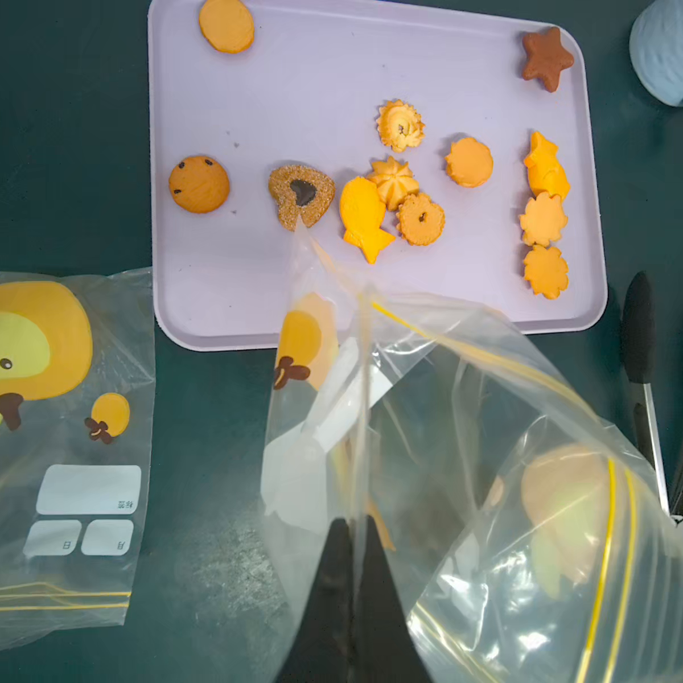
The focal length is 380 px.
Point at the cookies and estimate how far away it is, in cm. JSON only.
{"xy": [420, 219], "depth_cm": 32.0}
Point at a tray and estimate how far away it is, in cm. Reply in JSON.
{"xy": [281, 89], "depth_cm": 30.9}
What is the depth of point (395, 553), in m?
0.30
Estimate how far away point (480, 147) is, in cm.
32.7
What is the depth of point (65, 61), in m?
0.28
